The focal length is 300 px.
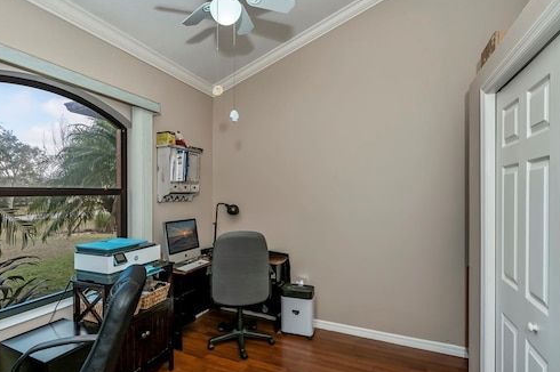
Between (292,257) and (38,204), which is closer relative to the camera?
(38,204)

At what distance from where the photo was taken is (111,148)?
2.53 meters

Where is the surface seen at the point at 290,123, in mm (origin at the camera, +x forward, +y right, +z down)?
(3344, 98, -666)

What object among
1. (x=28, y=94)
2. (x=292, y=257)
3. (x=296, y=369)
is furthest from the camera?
(x=292, y=257)

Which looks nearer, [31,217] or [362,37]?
[31,217]

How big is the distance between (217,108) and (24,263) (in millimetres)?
2544

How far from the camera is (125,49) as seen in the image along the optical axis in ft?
8.14

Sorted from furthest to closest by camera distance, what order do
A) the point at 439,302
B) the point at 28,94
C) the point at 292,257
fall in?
the point at 292,257, the point at 439,302, the point at 28,94

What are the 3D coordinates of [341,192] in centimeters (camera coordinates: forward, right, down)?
(312, 59, 7)

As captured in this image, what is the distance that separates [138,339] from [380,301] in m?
2.16

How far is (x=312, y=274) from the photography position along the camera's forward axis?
126 inches

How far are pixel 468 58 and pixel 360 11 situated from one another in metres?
1.06

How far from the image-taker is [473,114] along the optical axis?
208 centimetres

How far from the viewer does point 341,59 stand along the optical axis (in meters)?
3.18

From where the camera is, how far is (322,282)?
315 centimetres

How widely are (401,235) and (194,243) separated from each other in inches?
80.1

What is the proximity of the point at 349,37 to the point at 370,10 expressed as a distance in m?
0.28

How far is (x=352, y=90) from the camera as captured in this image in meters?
3.12

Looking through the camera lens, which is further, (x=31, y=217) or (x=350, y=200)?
(x=350, y=200)

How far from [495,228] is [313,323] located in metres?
1.91

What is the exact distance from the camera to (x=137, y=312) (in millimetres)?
1912

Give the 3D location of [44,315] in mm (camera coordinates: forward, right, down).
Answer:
(1853, -1604, 882)

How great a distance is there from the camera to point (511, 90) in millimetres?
1661
